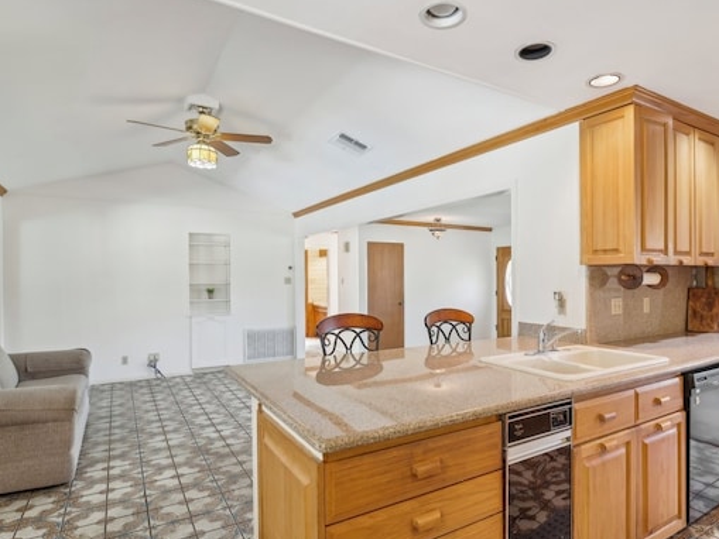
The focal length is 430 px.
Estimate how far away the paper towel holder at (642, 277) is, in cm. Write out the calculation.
Opposite edges: (616, 277), (668, 277)
Real span ≈ 33.4 cm
Span in the image = 668 - 616 = 52 px
Distance from the camera = focal length * real span / span in the image = 430 * 33.4 / 52 = 276.2 cm
